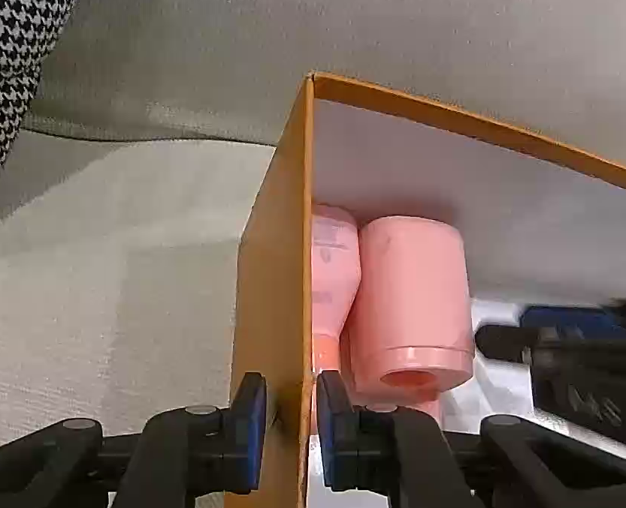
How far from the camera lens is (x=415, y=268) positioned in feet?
0.821

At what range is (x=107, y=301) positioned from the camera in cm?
25.4

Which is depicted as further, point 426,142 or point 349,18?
point 349,18

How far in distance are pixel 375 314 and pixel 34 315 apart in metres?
0.156

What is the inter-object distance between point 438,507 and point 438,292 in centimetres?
18.2

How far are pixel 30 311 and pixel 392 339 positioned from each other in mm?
165

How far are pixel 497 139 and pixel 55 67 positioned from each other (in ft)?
0.770

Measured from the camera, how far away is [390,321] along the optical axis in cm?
24.1

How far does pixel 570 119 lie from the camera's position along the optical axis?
36.2cm

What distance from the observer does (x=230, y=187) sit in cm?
31.3

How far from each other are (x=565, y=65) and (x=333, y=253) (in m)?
0.219

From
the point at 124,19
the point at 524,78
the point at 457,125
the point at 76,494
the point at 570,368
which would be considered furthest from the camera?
the point at 524,78

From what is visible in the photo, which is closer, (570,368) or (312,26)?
(570,368)

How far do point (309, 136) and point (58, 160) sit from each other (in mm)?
180

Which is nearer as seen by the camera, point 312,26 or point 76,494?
point 76,494

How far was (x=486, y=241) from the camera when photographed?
280 millimetres

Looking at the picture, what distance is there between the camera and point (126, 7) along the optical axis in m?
0.268

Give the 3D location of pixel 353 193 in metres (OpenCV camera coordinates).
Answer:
(0.018, -0.027, 0.251)

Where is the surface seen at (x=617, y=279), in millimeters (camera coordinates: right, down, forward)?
(190, 16, 316)

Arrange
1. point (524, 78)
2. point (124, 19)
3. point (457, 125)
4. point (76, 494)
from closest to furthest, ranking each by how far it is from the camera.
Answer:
point (76, 494)
point (457, 125)
point (124, 19)
point (524, 78)

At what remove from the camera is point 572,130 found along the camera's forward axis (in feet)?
1.208

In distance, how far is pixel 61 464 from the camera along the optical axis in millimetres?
77

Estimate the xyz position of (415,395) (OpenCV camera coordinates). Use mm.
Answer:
(47, 65, 251)
